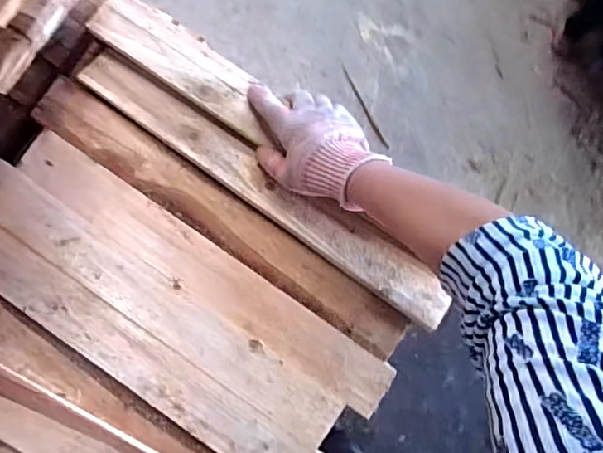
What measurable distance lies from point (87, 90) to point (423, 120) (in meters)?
1.96

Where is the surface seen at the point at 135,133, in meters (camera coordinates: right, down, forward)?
(-0.194, -0.108, 0.583)

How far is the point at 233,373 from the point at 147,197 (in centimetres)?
22.1

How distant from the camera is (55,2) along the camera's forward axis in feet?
1.83

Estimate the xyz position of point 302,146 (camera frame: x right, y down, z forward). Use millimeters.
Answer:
(1, -82, 513)

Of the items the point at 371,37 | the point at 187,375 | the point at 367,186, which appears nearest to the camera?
the point at 367,186

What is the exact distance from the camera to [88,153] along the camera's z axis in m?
0.58

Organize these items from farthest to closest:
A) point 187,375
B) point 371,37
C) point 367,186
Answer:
point 371,37, point 187,375, point 367,186

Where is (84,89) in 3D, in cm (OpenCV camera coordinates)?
(-25.4, -16.1, 58.4)

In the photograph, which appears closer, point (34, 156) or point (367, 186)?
point (367, 186)

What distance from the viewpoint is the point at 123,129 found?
583mm

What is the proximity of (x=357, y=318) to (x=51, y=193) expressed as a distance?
376 mm

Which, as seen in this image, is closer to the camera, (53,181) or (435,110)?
(53,181)

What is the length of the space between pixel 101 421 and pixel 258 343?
188 millimetres

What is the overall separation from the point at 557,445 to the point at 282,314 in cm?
36.2

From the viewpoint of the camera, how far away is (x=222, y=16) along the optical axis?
7.367ft

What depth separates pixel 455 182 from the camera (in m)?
2.29

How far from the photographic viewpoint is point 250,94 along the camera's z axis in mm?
567

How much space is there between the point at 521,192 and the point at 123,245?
2.04 m

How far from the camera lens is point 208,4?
2.25 meters

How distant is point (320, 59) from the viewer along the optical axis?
2249 millimetres

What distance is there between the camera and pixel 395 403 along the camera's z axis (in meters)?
1.27

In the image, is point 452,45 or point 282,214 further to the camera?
point 452,45
